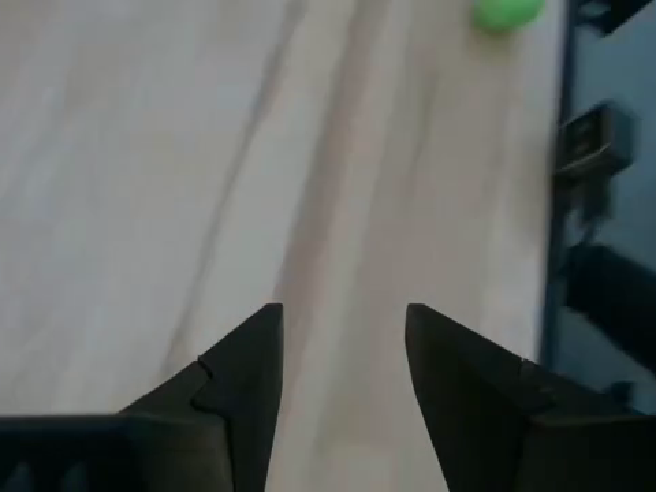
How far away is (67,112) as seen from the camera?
0.255m

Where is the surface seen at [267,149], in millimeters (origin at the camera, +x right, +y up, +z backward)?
(-40, 62, -285)

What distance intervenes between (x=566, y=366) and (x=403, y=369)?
0.397 ft

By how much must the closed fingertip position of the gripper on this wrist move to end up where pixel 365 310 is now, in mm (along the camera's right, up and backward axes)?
(18, -20, -167)

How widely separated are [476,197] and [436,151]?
44mm

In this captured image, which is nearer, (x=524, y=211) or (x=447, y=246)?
(x=447, y=246)

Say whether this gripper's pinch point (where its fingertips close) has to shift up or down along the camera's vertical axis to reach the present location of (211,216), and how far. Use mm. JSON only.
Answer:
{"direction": "up", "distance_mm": 38}

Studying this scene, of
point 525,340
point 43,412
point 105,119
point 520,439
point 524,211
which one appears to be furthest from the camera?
point 524,211

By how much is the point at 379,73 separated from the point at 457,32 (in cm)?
8.6

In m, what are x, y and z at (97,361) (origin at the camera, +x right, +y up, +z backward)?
(-0.121, -0.061, -0.226)

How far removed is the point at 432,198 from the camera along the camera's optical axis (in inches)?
12.25

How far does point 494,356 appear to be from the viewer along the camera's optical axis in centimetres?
7.7

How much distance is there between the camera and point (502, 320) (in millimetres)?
302

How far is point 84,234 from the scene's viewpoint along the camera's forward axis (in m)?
0.240

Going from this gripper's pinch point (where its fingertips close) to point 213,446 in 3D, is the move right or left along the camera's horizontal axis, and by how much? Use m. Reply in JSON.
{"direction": "left", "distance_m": 0.019}

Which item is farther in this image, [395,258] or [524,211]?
[524,211]

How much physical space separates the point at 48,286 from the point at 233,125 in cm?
14.3

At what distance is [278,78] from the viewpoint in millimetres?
300

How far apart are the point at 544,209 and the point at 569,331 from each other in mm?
90

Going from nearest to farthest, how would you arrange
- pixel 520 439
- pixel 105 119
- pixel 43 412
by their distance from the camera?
1. pixel 520 439
2. pixel 43 412
3. pixel 105 119

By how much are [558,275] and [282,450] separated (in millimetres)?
228

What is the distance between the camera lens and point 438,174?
0.318m

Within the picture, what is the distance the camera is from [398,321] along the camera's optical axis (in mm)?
281

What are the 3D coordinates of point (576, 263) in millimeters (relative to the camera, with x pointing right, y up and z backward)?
(181, -13, -330)

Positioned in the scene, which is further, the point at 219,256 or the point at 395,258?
the point at 395,258

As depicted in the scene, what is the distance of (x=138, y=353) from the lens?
0.764 feet

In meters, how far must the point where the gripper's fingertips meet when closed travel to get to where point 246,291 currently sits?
0.158
